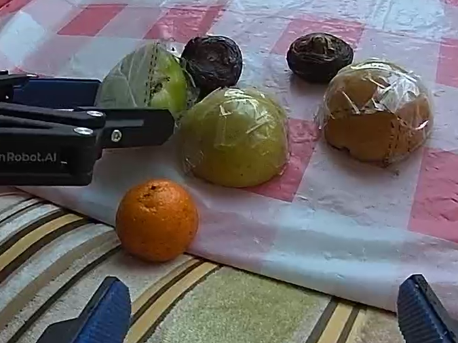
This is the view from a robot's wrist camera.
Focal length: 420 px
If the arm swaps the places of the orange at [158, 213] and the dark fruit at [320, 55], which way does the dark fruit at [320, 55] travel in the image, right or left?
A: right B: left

B: left

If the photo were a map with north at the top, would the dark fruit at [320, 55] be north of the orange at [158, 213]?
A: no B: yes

B: yes

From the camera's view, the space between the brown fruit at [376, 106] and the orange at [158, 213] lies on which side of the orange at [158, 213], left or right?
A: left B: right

B: right

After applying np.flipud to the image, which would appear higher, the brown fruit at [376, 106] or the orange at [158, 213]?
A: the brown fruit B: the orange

B: the orange

